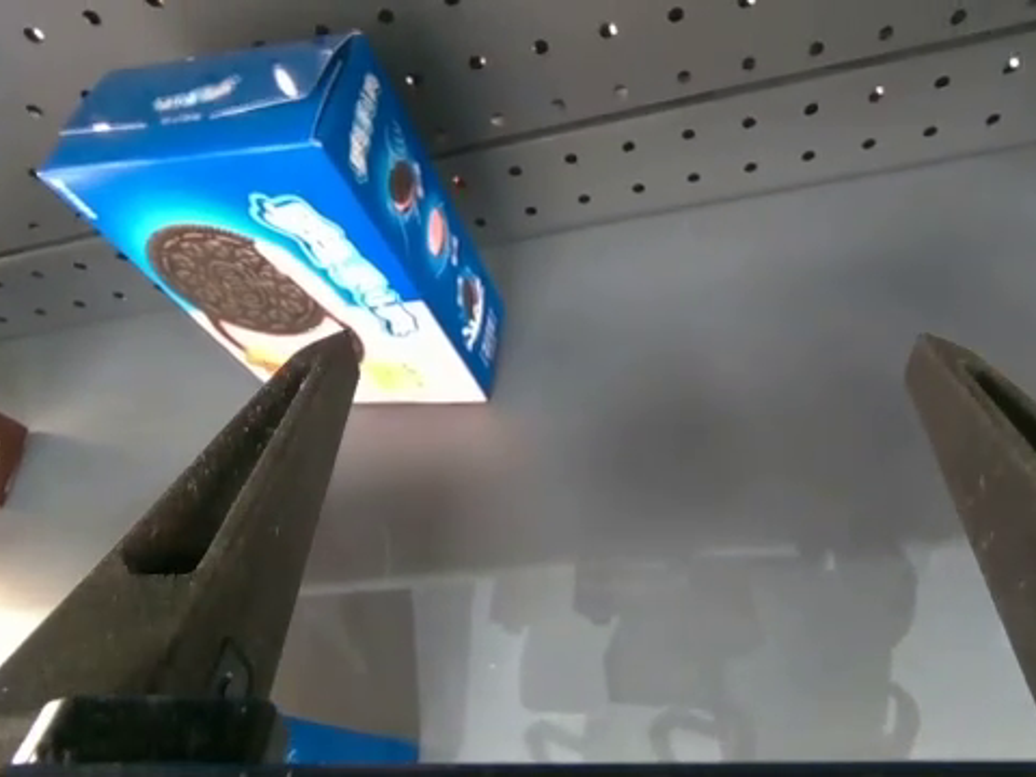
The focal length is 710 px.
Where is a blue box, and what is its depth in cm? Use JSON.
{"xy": [238, 160], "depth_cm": 18.6}
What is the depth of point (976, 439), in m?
0.107
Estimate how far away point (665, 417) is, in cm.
27.6
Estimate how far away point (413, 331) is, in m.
0.253
